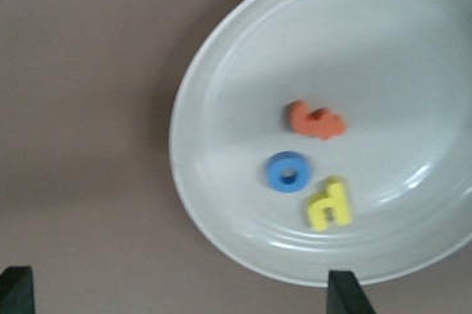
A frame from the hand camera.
Input: how far is the beige plate at [448, 34] in front of gripper along the direction its pointing
I need it in inches.
Output: 4.1
Input: If I want the jaws centered on the beige plate at [448, 34] vertically in the wrist view, how far up or down do I go? I need it in inches. Count up as positive.
Output: 3.2
Input: Looking at the image, does the beige plate at [448, 34] sit to the right of the end effector? Yes or no?
Output: yes
